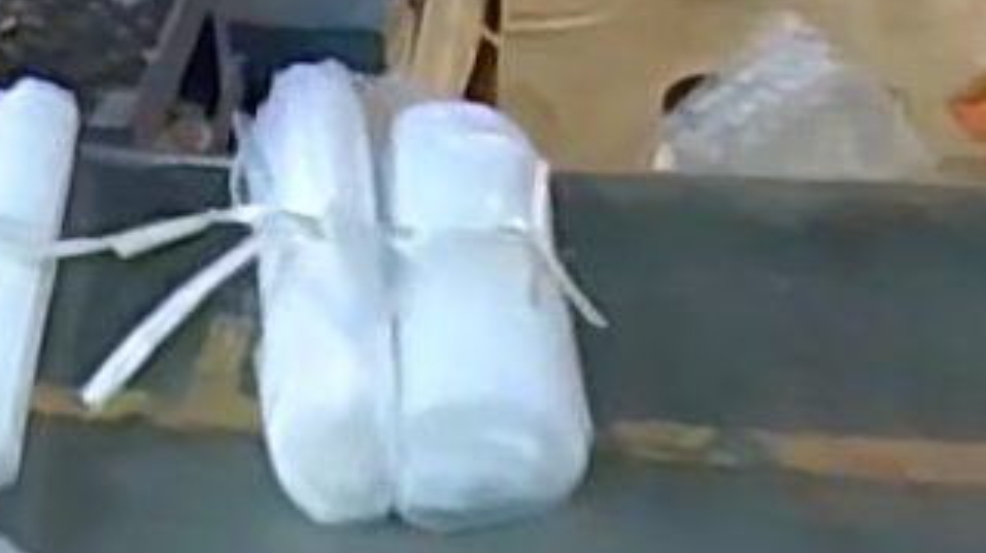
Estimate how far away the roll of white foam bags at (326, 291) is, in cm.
87.1
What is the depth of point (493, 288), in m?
0.84
